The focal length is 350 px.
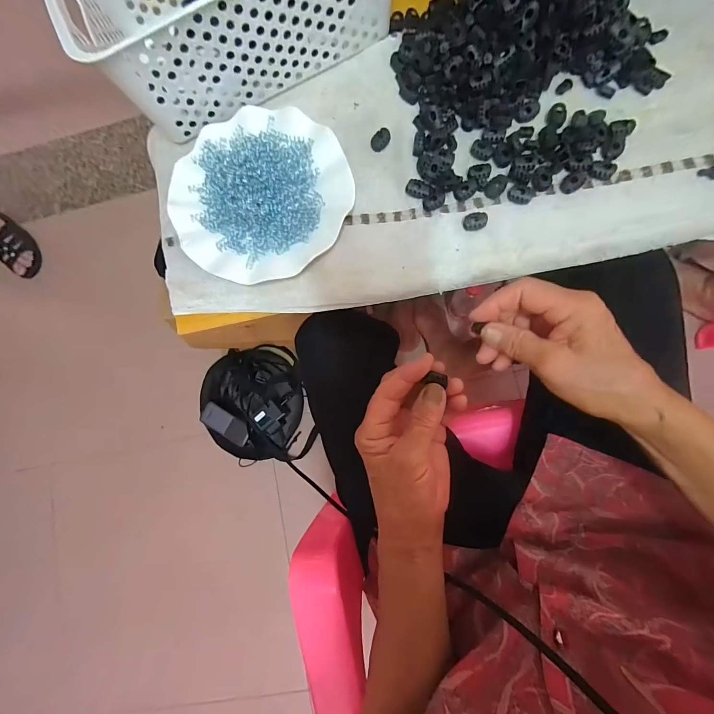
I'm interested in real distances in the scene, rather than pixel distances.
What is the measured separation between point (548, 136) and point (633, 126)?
0.076m

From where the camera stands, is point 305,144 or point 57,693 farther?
point 57,693

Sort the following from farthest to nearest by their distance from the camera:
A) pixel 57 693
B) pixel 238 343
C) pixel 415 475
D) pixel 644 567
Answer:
pixel 57 693
pixel 238 343
pixel 644 567
pixel 415 475

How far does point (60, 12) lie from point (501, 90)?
1.279 ft

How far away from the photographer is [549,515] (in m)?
0.356

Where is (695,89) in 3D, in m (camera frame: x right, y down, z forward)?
(0.326, -0.258, 0.335)

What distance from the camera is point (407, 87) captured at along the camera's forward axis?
14.12 inches

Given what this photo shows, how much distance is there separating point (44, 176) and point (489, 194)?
4.208 ft

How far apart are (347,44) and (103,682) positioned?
183.6 centimetres

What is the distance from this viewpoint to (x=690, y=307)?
76.7 cm

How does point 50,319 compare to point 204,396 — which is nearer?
point 204,396

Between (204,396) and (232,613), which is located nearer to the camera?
(204,396)

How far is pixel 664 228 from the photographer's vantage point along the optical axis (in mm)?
326

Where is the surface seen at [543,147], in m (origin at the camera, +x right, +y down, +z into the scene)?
(0.181, -0.203, 0.337)

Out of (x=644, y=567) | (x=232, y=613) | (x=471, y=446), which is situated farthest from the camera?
(x=232, y=613)

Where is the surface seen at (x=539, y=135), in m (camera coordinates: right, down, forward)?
(0.179, -0.217, 0.340)

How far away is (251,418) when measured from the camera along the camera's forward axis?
2.707 ft

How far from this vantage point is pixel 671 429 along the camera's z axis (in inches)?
8.86

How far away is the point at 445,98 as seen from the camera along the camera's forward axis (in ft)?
1.150

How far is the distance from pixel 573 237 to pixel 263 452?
2.426 ft

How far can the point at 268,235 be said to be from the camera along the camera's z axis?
346mm

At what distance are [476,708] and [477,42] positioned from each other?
56.0 centimetres

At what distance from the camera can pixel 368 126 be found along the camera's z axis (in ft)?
1.195
